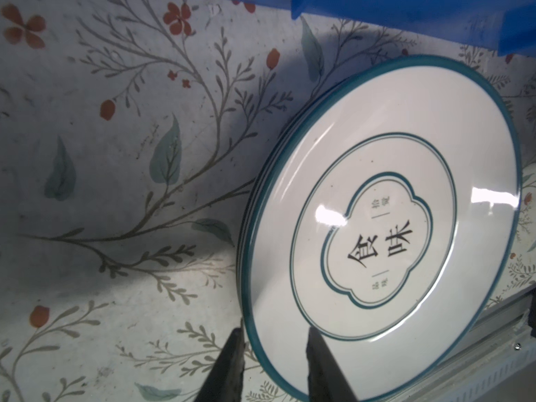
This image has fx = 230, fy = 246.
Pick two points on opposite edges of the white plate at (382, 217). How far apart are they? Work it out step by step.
Actual size ~ 18.9 cm
Edges: (275, 382), (483, 78)
Size in the image = sqrt((483 - 275)**2 + (382 - 78)**2) = 368 px
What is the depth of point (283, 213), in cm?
11.7
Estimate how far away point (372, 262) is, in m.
0.155
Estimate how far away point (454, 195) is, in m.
0.164
